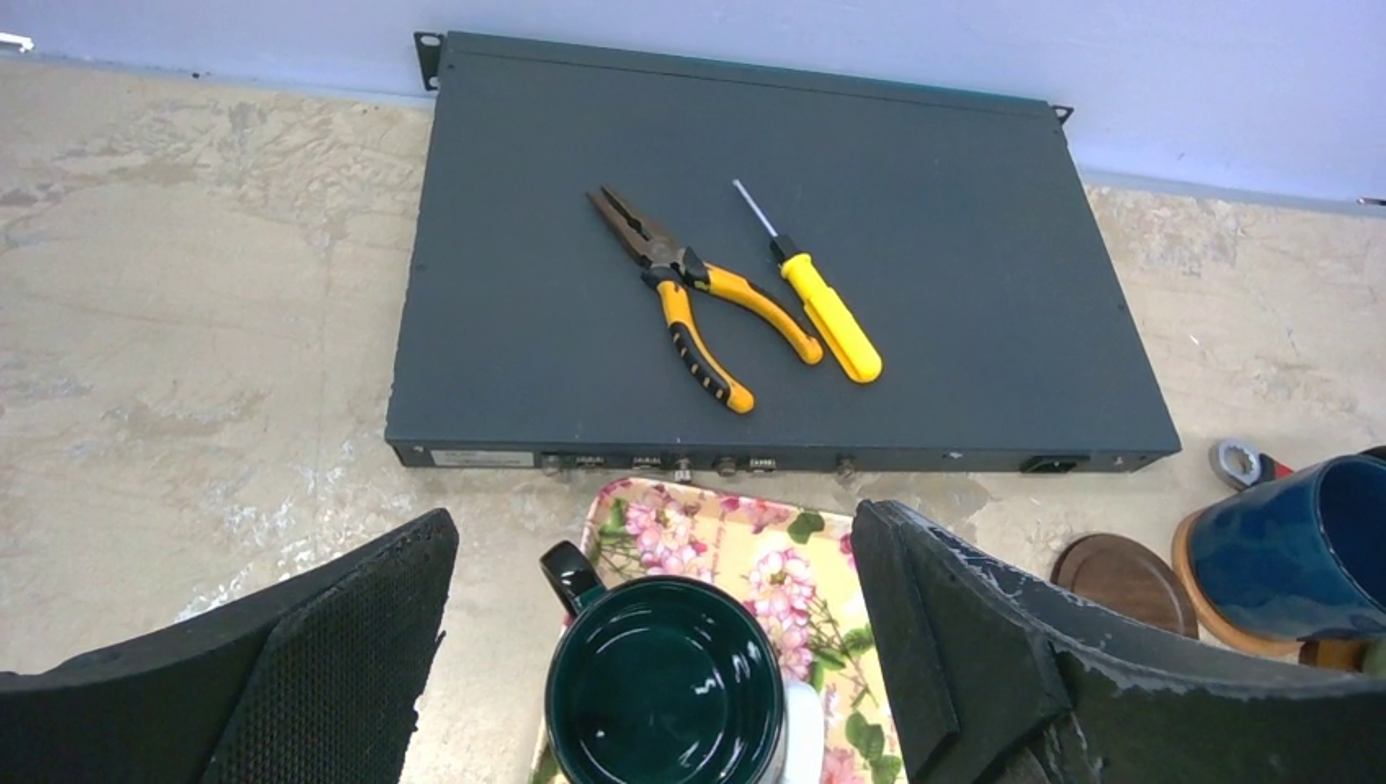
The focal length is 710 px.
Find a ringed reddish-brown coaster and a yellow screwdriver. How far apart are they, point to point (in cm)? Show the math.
Ringed reddish-brown coaster: pixel (1108, 567), depth ≈ 40.8 cm
Yellow screwdriver: pixel (824, 309), depth ≈ 38.8 cm
Offset in the image plane ≈ 22.6 cm
Depth offset = 40.8 − 38.8 = 2.0 cm
Straight-line distance = √(offset in the image plane² + depth offset²) = √(22.6² + 2.0²) = 22.7 cm
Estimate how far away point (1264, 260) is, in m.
0.563
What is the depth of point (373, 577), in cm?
10.7
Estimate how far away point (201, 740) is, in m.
0.069
